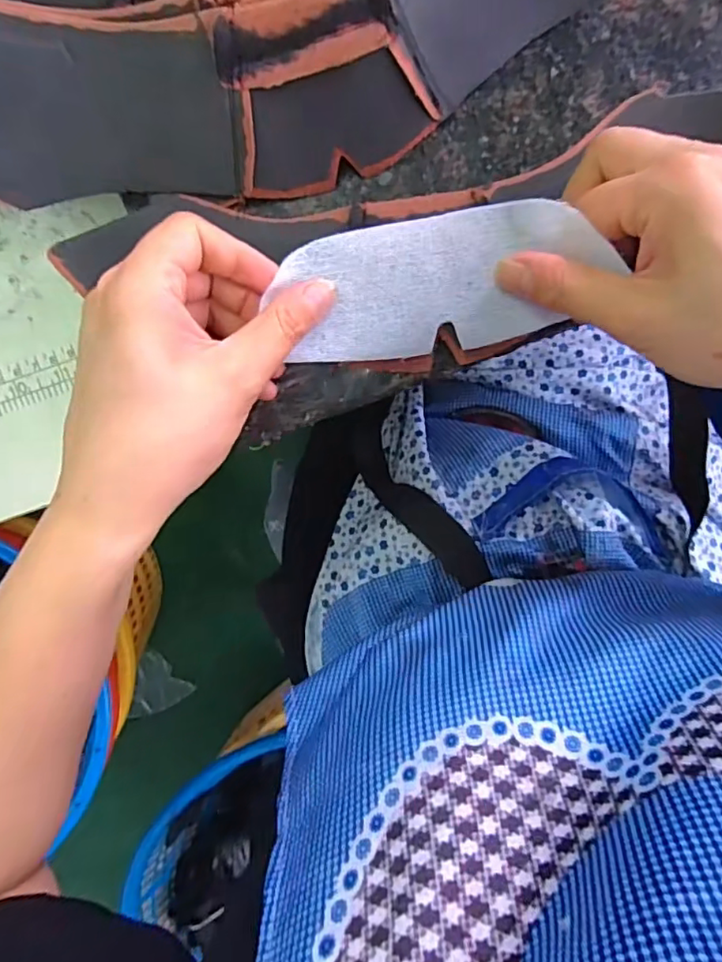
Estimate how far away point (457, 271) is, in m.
0.24
